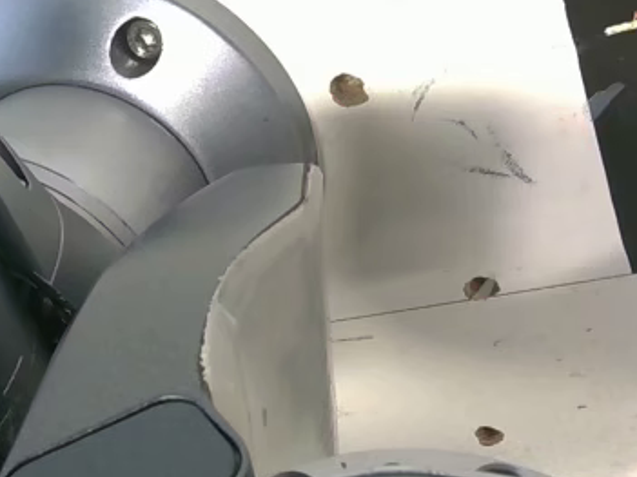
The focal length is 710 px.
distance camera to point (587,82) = 16.2 cm
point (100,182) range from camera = 15.1 cm
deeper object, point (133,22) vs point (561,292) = Point (561,292)
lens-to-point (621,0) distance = 14.9 cm
